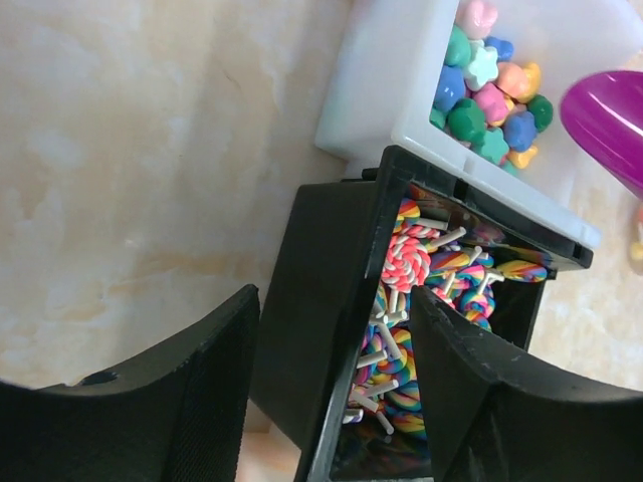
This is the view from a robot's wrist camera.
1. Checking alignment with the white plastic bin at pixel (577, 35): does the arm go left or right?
The answer is right.
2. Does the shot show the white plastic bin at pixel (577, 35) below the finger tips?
No.
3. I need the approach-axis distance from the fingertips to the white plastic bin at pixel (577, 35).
Approx. 14.9 centimetres.
